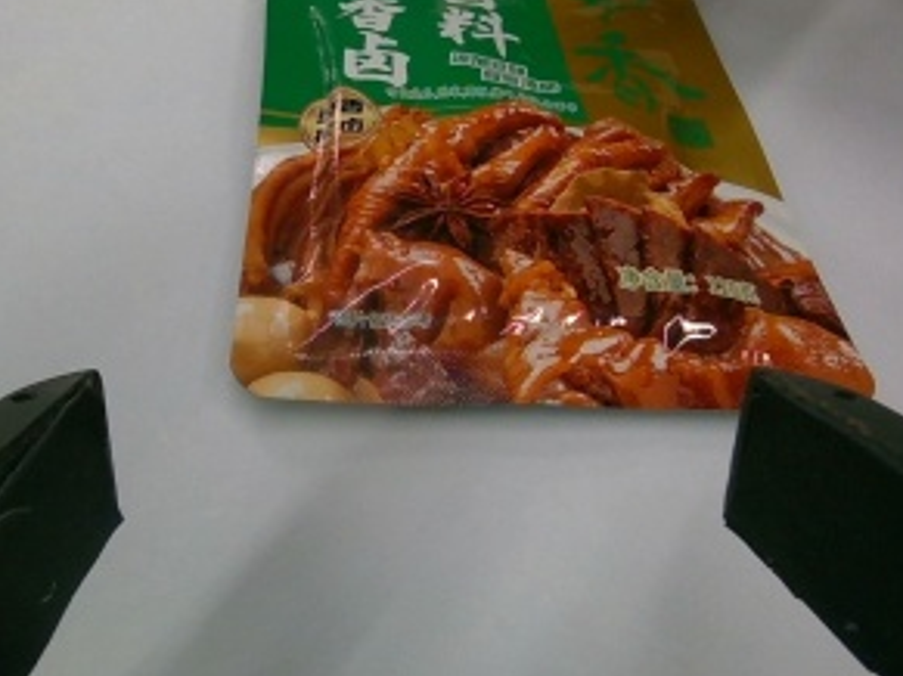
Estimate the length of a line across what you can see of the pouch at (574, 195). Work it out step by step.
Physical size ≈ 15.9 cm
Edge pixels: (256, 195), (777, 195)
Size in pixels = 777 - 256 = 521 px
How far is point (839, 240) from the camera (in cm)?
20.6
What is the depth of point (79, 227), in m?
0.187
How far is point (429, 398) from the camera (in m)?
0.163
